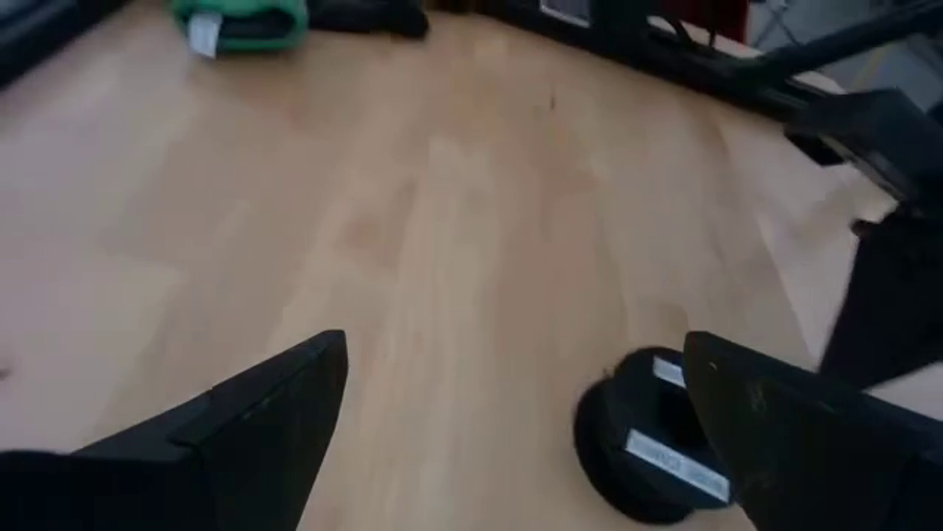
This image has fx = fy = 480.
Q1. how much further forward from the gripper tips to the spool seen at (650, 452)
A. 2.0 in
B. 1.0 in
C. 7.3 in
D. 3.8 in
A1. A

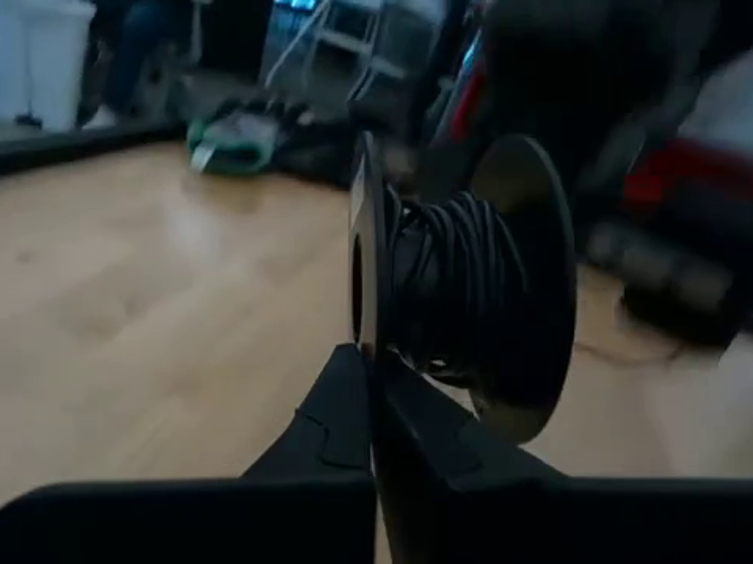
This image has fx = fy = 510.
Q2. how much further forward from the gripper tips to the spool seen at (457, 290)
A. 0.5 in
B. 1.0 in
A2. A

